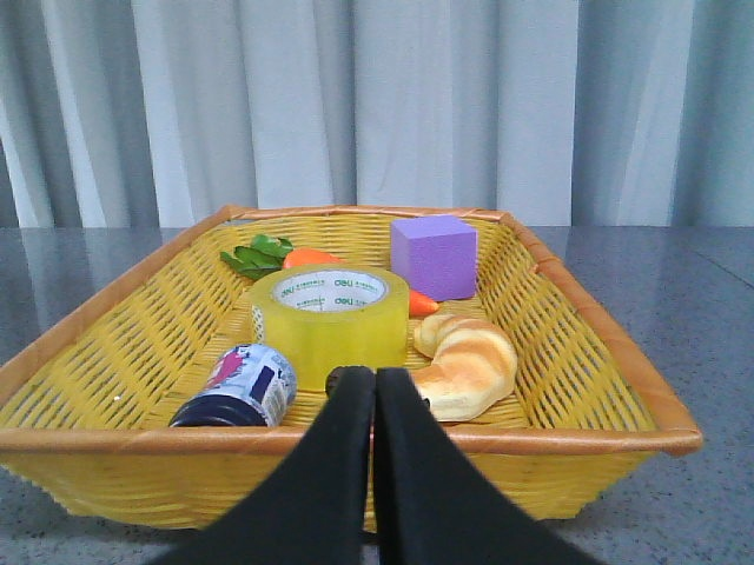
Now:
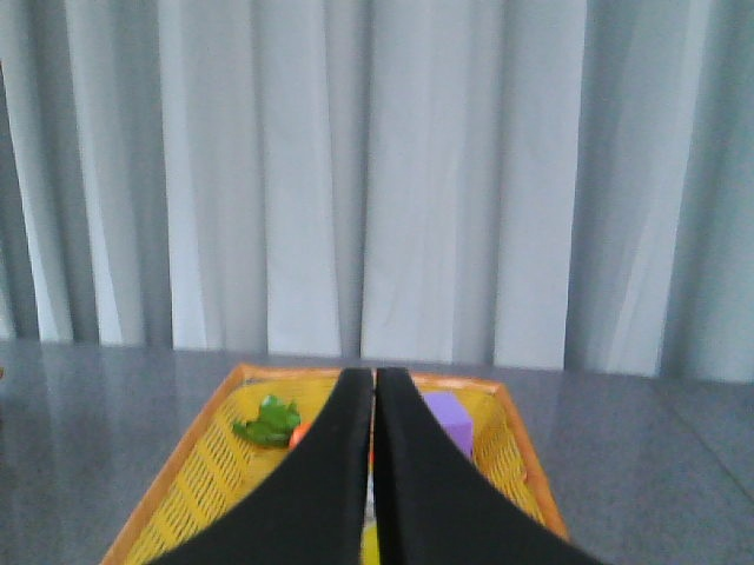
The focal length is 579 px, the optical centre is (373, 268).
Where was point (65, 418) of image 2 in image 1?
[45, 277]
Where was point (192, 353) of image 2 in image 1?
[180, 231]
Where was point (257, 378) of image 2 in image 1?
[245, 217]
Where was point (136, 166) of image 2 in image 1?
[103, 28]
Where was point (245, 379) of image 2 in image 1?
[232, 217]
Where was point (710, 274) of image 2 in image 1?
[724, 109]
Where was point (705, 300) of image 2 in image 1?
[718, 139]
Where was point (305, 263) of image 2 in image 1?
[292, 123]
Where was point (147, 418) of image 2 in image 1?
hidden
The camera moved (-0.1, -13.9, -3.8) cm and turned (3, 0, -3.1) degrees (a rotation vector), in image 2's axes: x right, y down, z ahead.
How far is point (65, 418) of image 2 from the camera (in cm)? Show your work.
In image 1: (45, 277)
Lens distortion: small
Corrected for the turn = (45, 277) rotated by (-3, 0, 3.1) degrees = (44, 290)
Disparity in y = 290 - 418 = -128 px
Pixels from centre = 290 - 268 = 22 px
Depth = (focal length * move down - pixels from centre * move ahead) / disparity = (579 * (-13.9) - 22 * (-3.8)) / (-128) = (-8048.1 - (-83.6)) / (-128) = -7964.5 / (-128) = 62.2 cm
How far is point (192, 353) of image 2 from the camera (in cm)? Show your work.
In image 1: (180, 231)
Lens distortion: small
Corrected for the turn = (180, 231) rotated by (-3, 0, 3.1) degrees = (182, 251)
Disparity in y = 251 - 353 = -102 px
Pixels from centre = 251 - 268 = -17 px
Depth = (focal length * move down - pixels from centre * move ahead) / disparity = (579 * (-13.9) - (-17) * (-3.8)) / (-102) = (-8048.1 - 64.6) / (-102) = -8112.7 / (-102) = 79.5 cm
